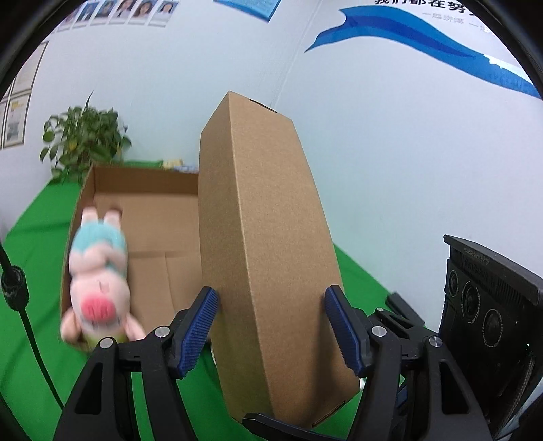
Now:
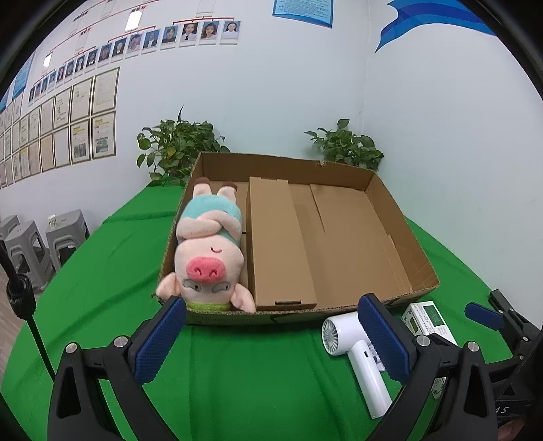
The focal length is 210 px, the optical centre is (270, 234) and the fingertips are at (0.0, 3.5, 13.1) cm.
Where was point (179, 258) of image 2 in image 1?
[74, 296]
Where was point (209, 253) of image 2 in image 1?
[98, 291]
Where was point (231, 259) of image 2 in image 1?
[119, 294]
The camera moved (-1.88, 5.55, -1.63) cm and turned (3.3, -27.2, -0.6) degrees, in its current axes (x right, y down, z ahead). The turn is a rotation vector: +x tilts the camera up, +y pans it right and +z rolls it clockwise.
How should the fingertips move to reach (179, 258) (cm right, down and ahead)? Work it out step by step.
Match in image 1: (74, 296)
Lens distortion: too large to triangulate
Depth ≈ 25.4 cm
Right of the camera ≈ -11.8 cm
Down from the camera ≈ 3.2 cm
Offset = (right, down, depth) − fingertips = (-11.8, 3.2, 25.4) − (0.0, 3.5, 13.1) = (-11.8, -0.3, 12.3) cm
Between the fingers? no
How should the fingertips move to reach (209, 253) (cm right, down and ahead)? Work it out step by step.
Match in image 1: (98, 291)
Lens distortion: too large to triangulate
Depth ≈ 25.7 cm
Right of the camera ≈ -7.7 cm
Down from the camera ≈ 2.4 cm
Offset = (right, down, depth) − fingertips = (-7.7, 2.4, 25.7) − (0.0, 3.5, 13.1) = (-7.7, -1.1, 12.6) cm
Between the fingers? no
